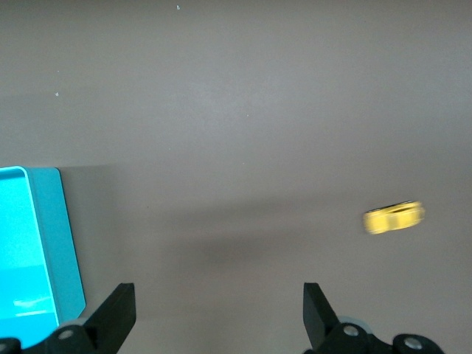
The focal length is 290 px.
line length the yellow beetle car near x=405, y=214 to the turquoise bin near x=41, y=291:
77.3 cm.
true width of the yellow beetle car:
5.2 cm.
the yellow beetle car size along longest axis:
12.7 cm.
